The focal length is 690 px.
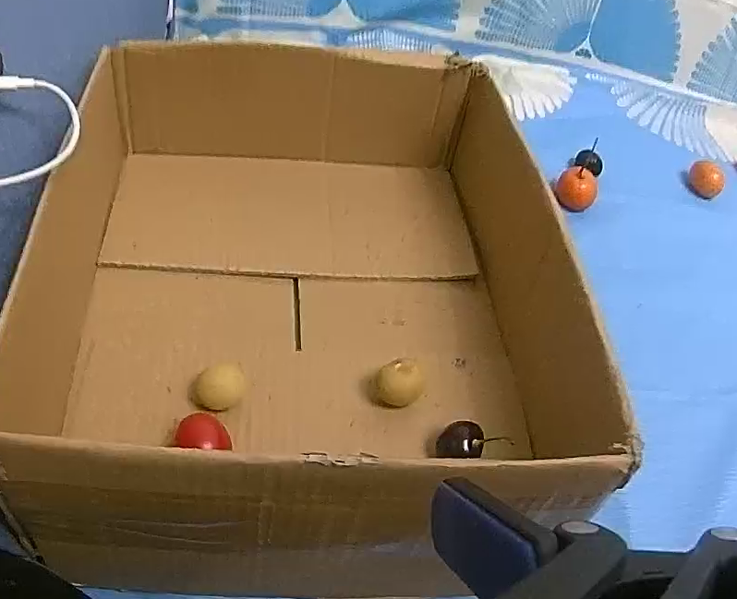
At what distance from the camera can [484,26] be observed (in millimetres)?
754

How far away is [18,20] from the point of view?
1.407 ft

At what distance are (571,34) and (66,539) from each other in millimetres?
754

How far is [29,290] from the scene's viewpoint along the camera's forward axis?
301 millimetres

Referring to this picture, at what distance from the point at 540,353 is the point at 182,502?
22.2cm

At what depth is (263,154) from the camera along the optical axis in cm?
54.2

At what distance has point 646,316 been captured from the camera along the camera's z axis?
0.526 meters

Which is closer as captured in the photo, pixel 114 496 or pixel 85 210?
pixel 114 496

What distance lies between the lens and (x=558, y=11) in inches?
29.40

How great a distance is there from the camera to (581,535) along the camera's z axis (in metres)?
0.100

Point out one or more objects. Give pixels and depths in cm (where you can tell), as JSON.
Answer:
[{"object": "dark cherry", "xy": [458, 439], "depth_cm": 36.5}, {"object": "cardboard box", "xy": [306, 485], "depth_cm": 26.0}, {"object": "pale yellow ball", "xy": [220, 386], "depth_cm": 36.7}, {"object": "red tomato", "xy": [201, 432]}]

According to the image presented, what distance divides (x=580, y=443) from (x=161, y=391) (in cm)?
23.3

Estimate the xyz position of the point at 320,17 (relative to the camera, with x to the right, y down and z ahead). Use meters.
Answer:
(-0.044, -0.322, 0.741)

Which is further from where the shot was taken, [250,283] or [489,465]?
[250,283]

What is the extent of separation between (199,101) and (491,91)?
22.1cm

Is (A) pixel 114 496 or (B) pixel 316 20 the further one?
(B) pixel 316 20

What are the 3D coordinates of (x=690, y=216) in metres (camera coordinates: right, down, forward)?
(0.324, -0.081, 0.628)

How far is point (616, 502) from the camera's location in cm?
40.3
